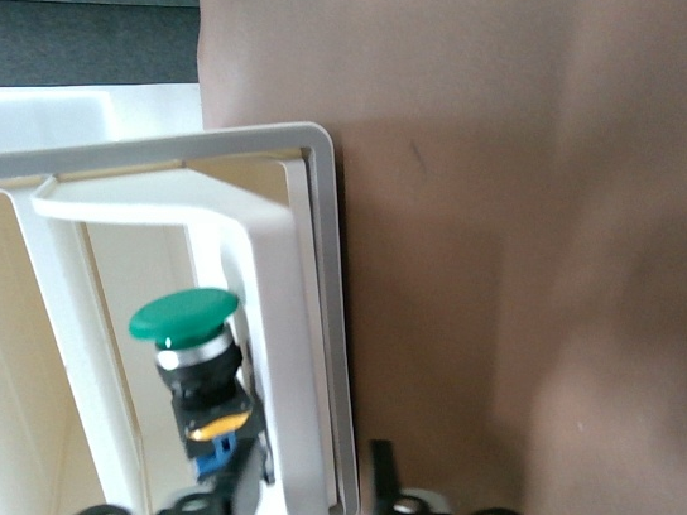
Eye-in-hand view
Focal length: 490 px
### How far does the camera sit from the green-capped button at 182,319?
166 millimetres.

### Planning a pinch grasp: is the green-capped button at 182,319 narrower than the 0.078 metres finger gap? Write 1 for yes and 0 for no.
1

